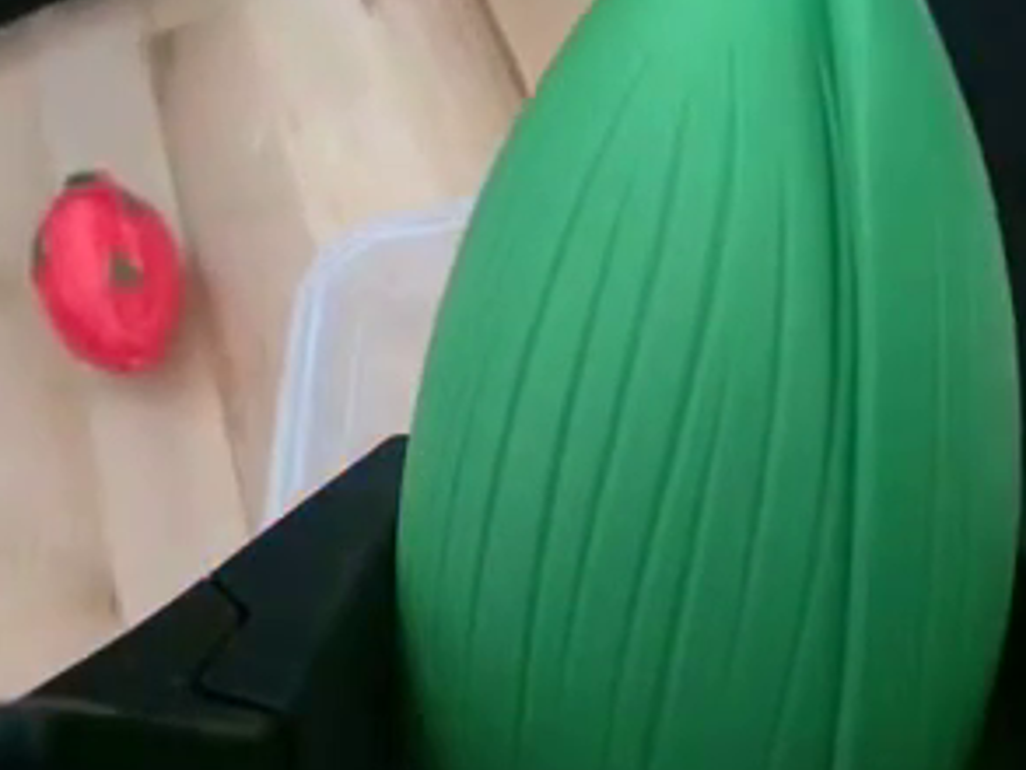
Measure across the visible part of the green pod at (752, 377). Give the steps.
True size ≈ 4.1 cm
Opposite edges: (425, 377), (1013, 377)
Size in the image = 1013 − 425 = 588 px
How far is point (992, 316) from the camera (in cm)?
7.8
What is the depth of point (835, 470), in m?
0.07
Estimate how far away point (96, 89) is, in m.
0.46
